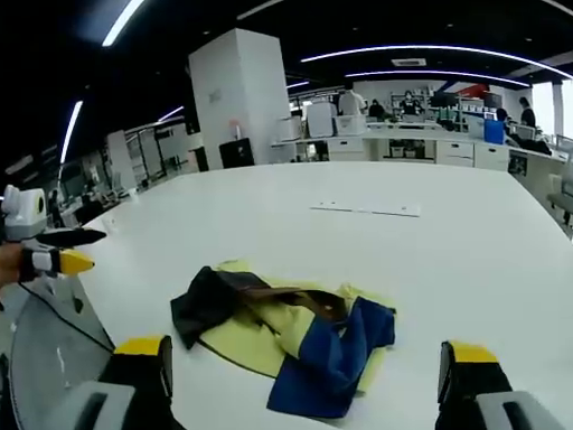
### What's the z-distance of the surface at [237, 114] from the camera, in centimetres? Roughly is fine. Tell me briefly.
Looking through the camera, the surface at [237, 114] is about 271 centimetres away.

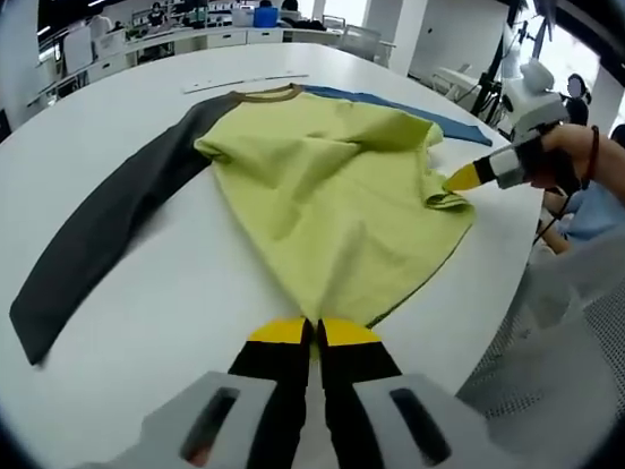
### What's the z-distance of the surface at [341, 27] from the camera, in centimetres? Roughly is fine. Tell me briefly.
Looking through the camera, the surface at [341, 27] is about 312 centimetres away.

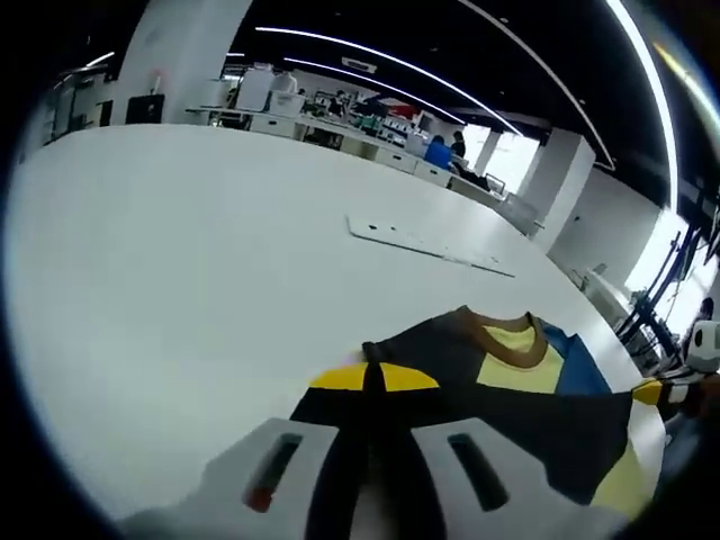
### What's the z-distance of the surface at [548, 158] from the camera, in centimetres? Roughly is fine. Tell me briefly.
Looking through the camera, the surface at [548, 158] is about 318 centimetres away.

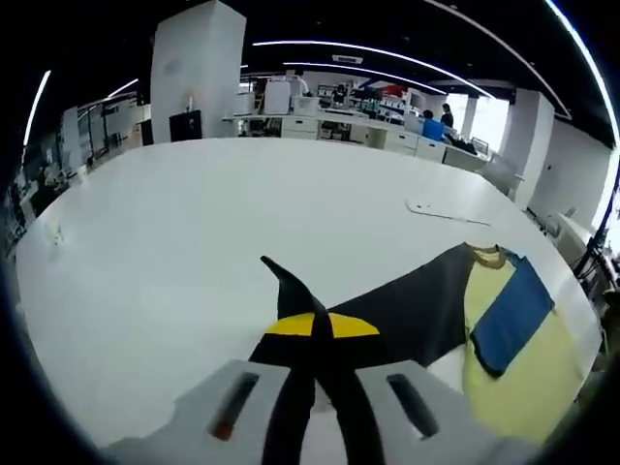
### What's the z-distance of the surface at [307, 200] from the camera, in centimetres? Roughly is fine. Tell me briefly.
Looking through the camera, the surface at [307, 200] is about 43 centimetres away.

